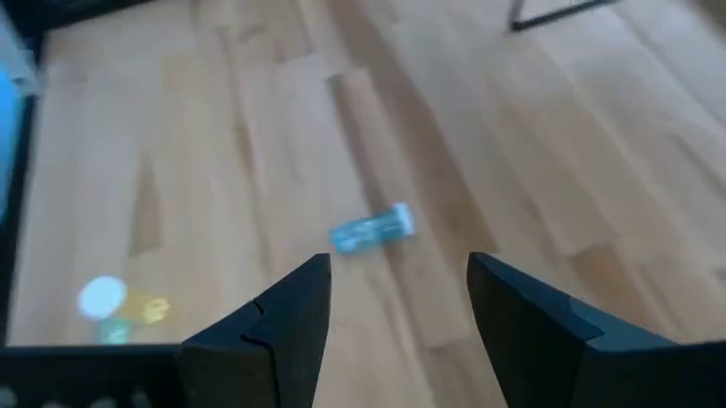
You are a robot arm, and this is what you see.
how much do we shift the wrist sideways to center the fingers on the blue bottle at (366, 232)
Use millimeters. 14 mm to the left
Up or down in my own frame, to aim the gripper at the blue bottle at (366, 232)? Down
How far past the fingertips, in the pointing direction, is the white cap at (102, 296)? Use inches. ~4.3 in
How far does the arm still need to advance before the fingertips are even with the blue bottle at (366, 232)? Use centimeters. ~17.3 cm
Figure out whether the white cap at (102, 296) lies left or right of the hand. Left
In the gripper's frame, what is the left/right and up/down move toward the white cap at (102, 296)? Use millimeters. 189 mm to the left, 87 mm down
